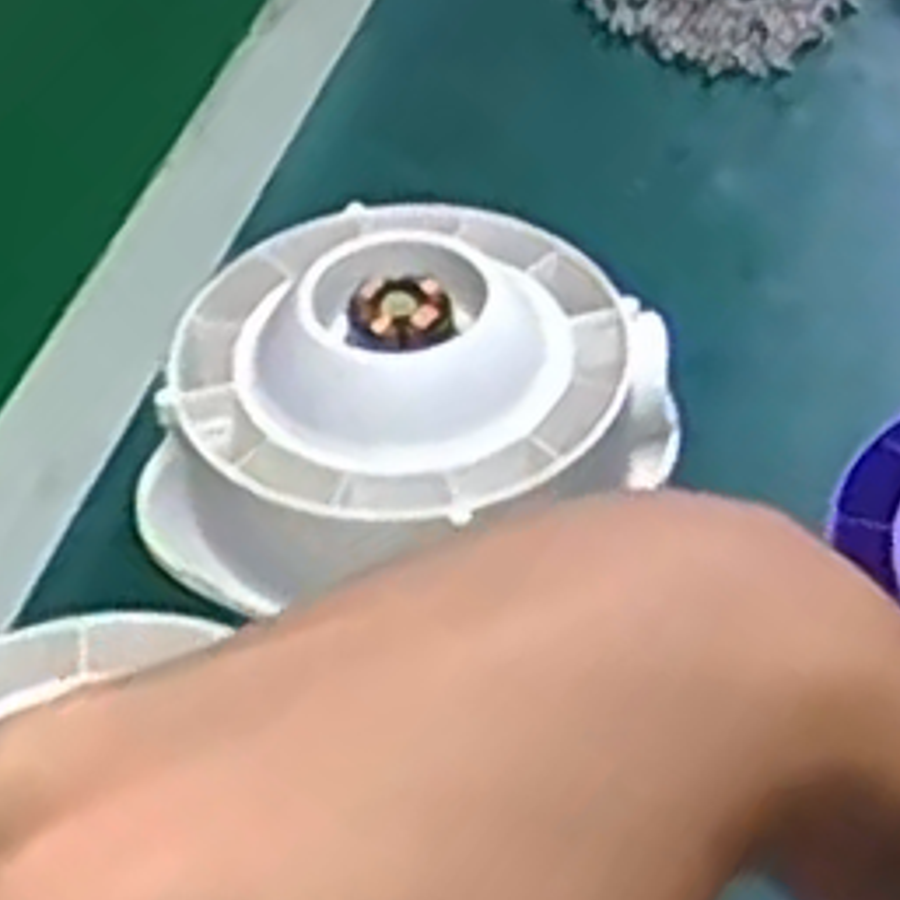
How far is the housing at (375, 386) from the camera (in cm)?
55.8
